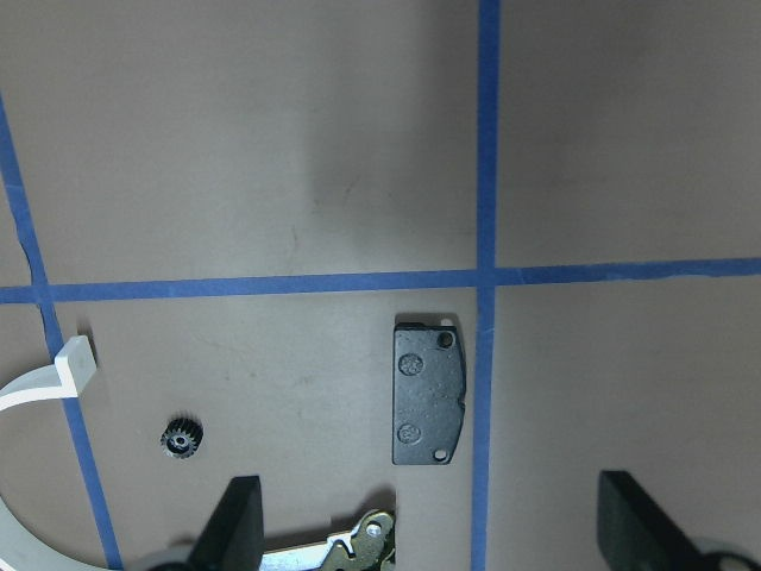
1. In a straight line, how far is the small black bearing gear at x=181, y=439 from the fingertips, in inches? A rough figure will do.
8 in
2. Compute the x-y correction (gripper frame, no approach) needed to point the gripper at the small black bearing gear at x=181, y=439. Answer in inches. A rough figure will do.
5 in left, 2 in down
